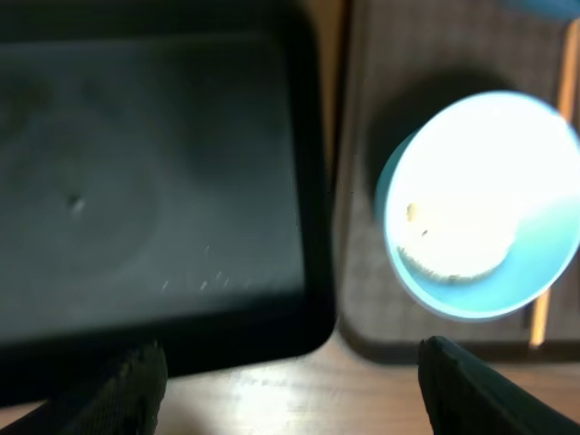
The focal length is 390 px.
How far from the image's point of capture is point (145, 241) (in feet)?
0.731

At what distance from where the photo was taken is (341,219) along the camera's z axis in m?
0.242

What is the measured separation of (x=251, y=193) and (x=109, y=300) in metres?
0.102

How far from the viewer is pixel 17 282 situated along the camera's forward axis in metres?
0.214

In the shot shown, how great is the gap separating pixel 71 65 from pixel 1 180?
7.1 centimetres

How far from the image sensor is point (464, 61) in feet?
0.792

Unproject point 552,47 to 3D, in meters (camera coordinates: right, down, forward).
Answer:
(0.169, -0.109, 0.250)

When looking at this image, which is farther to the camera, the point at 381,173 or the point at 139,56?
the point at 381,173

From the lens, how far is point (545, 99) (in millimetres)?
255

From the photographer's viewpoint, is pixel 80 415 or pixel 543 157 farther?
pixel 543 157

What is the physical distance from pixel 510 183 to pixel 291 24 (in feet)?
0.538

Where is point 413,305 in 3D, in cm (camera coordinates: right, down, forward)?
(8.2, 5.8, 26.0)

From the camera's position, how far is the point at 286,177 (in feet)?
0.763

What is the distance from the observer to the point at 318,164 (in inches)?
8.11

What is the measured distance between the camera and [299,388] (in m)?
0.255

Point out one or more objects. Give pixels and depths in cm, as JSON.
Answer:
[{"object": "light-blue bowl", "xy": [489, 207], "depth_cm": 25.0}, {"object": "black tray", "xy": [106, 181], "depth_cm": 21.4}, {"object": "brown serving tray", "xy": [376, 73], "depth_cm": 23.3}]

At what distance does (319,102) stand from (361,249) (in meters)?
0.100

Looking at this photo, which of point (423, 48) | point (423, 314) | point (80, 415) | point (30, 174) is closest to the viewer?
point (80, 415)
